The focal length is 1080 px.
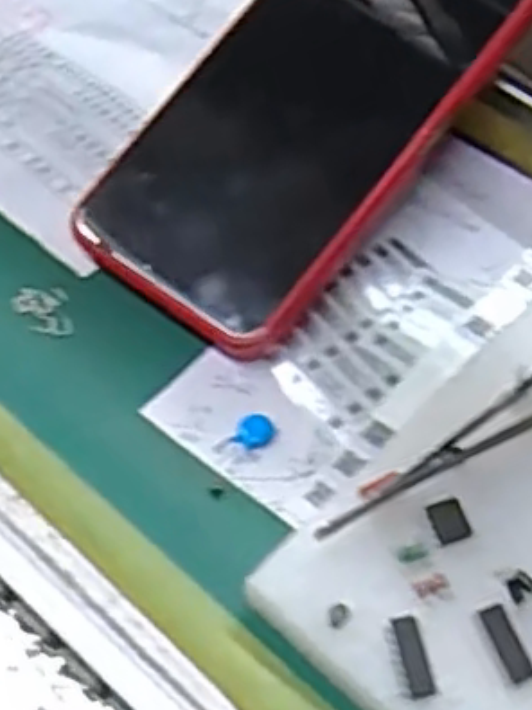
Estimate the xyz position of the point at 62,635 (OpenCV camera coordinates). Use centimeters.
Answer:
(-5.1, 7.2, 27.5)

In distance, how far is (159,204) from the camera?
0.327 meters

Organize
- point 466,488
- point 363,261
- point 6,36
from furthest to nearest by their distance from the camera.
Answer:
1. point 6,36
2. point 363,261
3. point 466,488

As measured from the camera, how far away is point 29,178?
13.70 inches

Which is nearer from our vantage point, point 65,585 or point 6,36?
point 65,585

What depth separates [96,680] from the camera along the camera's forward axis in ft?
0.892

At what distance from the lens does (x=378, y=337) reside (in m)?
0.306

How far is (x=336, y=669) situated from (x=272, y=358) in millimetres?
96

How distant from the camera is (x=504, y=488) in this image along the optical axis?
266 millimetres

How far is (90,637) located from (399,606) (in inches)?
3.12

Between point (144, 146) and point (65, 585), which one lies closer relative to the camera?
point (65, 585)

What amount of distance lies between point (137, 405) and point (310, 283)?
59mm

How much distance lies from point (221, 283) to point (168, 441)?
1.90 inches

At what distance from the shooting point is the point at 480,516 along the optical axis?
263 mm

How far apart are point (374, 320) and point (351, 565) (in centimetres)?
8.1

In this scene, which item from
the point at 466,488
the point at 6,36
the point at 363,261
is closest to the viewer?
the point at 466,488

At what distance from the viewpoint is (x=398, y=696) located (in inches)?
9.46

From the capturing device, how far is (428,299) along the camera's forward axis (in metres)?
0.314

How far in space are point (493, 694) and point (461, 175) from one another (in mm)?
169

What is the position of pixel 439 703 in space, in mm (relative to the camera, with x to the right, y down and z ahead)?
(39, 79, 239)

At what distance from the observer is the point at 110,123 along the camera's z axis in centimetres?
35.2

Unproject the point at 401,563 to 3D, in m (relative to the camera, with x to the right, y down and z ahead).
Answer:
(0.033, 0.051, 0.257)
